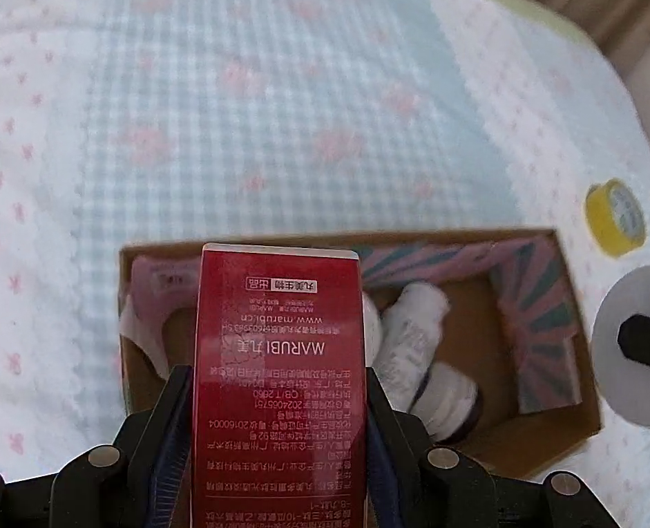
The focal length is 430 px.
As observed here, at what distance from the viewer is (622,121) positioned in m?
0.622

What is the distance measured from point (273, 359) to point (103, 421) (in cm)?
22.8

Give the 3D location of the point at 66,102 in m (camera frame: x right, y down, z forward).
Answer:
(-0.237, -0.155, 0.324)

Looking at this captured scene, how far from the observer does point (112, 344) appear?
0.909ft

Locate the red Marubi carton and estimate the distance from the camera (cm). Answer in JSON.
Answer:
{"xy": [279, 455], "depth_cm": 9.0}

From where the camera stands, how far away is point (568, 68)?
0.606 m

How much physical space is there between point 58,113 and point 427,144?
36.8 centimetres

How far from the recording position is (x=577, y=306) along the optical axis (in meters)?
0.298

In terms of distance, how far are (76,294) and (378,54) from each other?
411 millimetres

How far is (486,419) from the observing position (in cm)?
34.4

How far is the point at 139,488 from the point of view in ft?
0.215

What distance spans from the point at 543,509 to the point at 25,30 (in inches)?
21.81

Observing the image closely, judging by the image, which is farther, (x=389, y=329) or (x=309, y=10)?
(x=309, y=10)

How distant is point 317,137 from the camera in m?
0.389

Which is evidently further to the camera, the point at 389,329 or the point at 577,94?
the point at 577,94

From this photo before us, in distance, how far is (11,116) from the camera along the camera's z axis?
30.2 centimetres

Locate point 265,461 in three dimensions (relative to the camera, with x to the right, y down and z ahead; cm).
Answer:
(-1.3, 4.5, 8.9)

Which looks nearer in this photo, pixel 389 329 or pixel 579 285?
pixel 389 329
